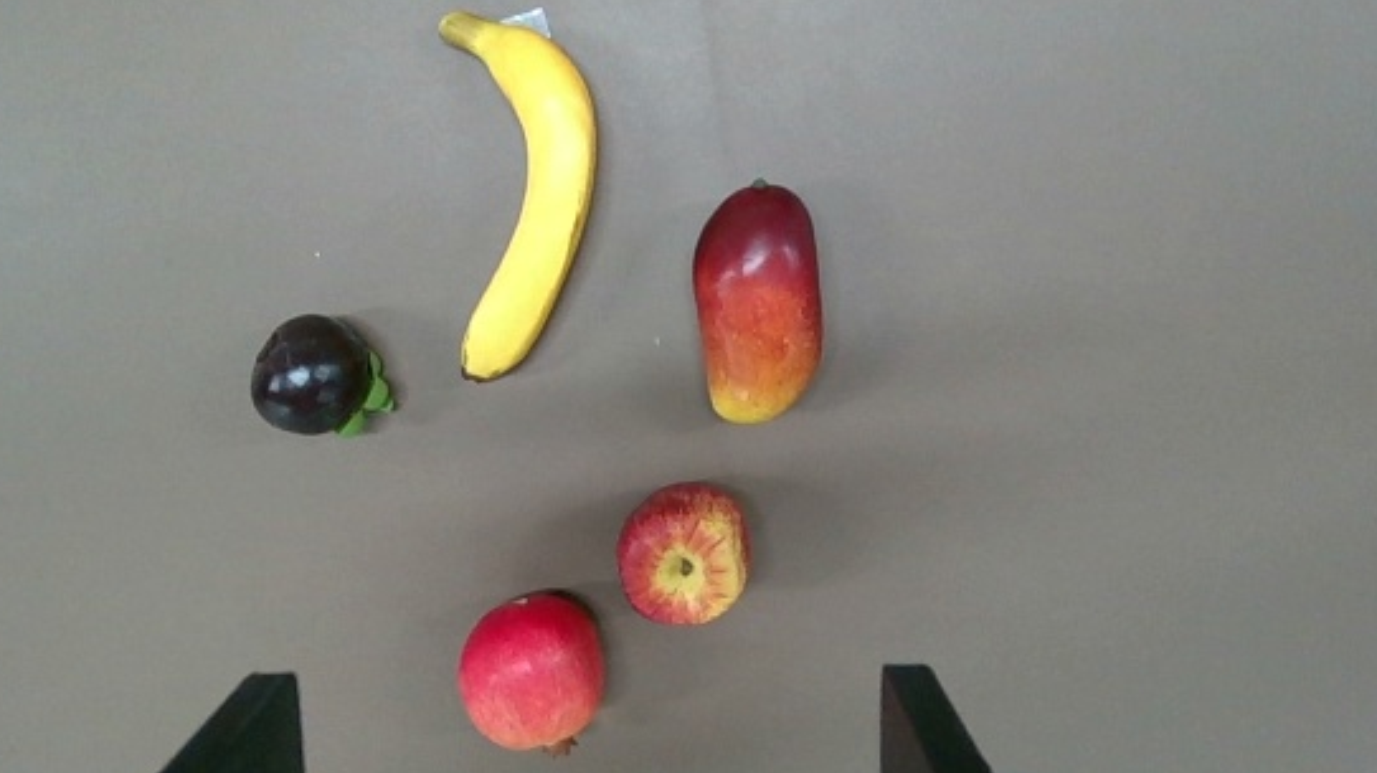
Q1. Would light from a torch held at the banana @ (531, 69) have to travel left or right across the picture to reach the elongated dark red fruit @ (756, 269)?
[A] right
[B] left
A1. [A]

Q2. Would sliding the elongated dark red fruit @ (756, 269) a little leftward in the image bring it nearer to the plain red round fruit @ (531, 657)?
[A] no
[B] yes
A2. [B]

